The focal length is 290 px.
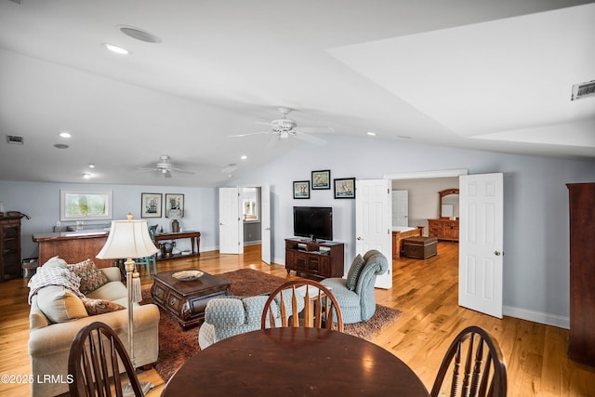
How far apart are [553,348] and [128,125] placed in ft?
20.1

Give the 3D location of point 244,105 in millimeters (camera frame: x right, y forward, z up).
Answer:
(-670, 3584, 1166)

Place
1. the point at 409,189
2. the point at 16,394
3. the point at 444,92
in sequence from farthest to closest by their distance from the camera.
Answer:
the point at 409,189, the point at 16,394, the point at 444,92

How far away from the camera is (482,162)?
4.13 m

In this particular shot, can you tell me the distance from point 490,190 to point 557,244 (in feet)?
3.24

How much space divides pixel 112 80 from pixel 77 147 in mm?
2054

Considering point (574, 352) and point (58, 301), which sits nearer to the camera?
point (58, 301)

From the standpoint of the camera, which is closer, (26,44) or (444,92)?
(444,92)

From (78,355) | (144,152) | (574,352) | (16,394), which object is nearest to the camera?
(78,355)

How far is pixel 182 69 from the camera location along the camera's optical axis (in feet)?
7.88

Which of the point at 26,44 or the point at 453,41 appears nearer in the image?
the point at 453,41

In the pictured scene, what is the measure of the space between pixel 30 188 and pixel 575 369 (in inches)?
356

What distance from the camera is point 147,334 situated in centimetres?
264

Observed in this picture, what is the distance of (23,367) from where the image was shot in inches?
105

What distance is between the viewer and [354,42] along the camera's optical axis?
141cm

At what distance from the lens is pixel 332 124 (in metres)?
4.03

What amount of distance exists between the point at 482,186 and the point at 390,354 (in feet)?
11.4

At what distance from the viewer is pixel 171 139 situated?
510cm

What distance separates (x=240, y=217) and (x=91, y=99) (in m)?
4.88

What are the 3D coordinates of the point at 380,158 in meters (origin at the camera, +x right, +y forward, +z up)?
(1.54, 5.29, 0.74)

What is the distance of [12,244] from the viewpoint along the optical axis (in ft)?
18.2

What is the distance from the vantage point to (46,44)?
228 centimetres

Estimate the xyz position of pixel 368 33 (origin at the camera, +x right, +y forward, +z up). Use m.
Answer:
(0.32, 1.29, 0.75)
